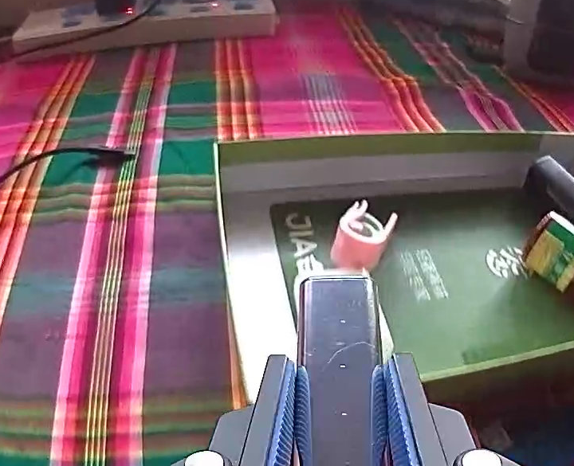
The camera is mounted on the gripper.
Operator: Seen from the camera, which is farther off, the plaid-covered table at column 18, row 339 or pixel column 536, row 68? Reply in plain English.
Robot: Pixel column 536, row 68, by depth.
Operator: Is pixel column 171, row 20 farther from the camera than the dark rectangular bar at column 337, row 379, or is it the other way around? Reply in plain English.
Robot: That's pixel column 171, row 20.
Operator: Give me the depth of pixel column 130, row 85. Reply in plain English.
Robot: Somewhere near 36.4 centimetres.
Operator: Say the depth of pixel column 69, row 404. Reply in plain English.
Robot: Roughly 18.0 centimetres.
Operator: Work out whether pixel column 281, row 69 or pixel column 210, row 242 is the more distant one. Reply in plain English.
Robot: Pixel column 281, row 69.
Operator: the depth at pixel column 454, row 239? Reply in plain English.
Robot: Around 25.4 centimetres.
